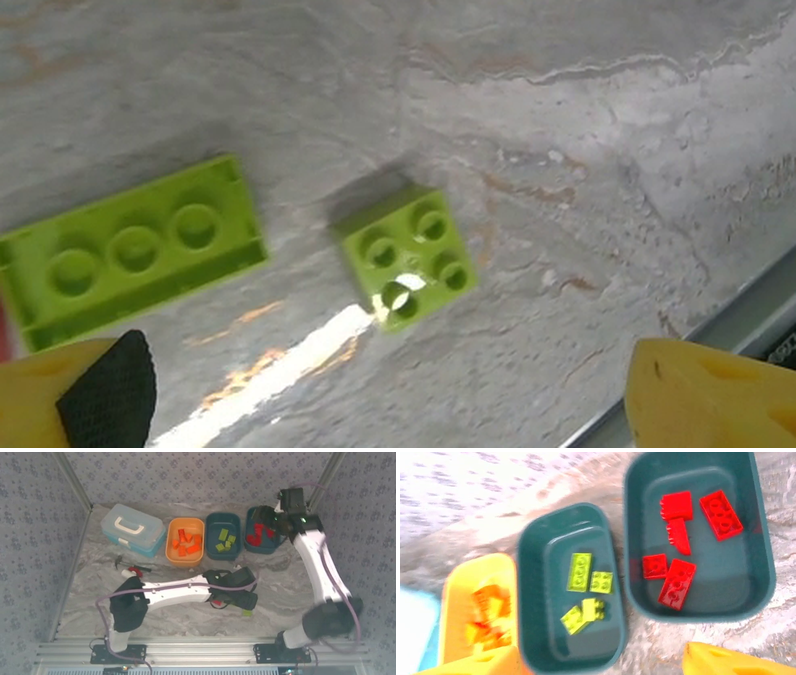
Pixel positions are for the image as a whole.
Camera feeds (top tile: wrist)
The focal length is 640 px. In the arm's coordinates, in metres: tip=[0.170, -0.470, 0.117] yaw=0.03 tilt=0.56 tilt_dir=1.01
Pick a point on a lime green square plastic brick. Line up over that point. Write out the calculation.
Lime green square plastic brick: pixel (409, 255)
Where the gripper would land: (275, 260)
Gap right in the picture ≈ 0.034 m
Gap up in the picture ≈ 0.003 m
Picture right, in the arm's axes = (cos(yaw), sin(yaw)) = (cos(0.03), sin(0.03)) = (1.000, 0.030)
Picture up, in the arm's axes = (-sin(yaw), cos(yaw)) = (-0.030, 1.000)
Move = gap right · picture right + gap up · picture up = 0.034 · (1.000, 0.030) + 0.003 · (-0.030, 1.000) = (0.034, 0.004) m
Goal = tip + move = (0.170, -0.470) + (0.034, 0.004) = (0.204, -0.466) m
Length of the move = √(0.034² + 0.004²) = 0.034 m
Already lined up (within 0.02 m)? 0.034 ≥ 0.02, so no
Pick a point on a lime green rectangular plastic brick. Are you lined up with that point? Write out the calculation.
Lime green rectangular plastic brick: pixel (131, 246)
Where the gripper would land: (275, 260)
Gap right in the picture ≈ -0.039 m
Gap up in the picture ≈ 0.008 m
Picture right, in the arm's axes = (cos(yaw), sin(yaw)) = (cos(0.03), sin(0.03)) = (1.000, 0.030)
Picture up, in the arm's axes = (-sin(yaw), cos(yaw)) = (-0.030, 1.000)
Move = gap right · picture right + gap up · picture up = -0.039 · (1.000, 0.030) + 0.008 · (-0.030, 1.000) = (-0.039, 0.007) m
Goal = tip + move = (0.170, -0.470) + (-0.039, 0.007) = (0.131, -0.463) m
Length of the move = √((-0.039)² + 0.007²) = 0.040 m
Lined up (within 0.02 m)? 0.040 ≥ 0.02, so no
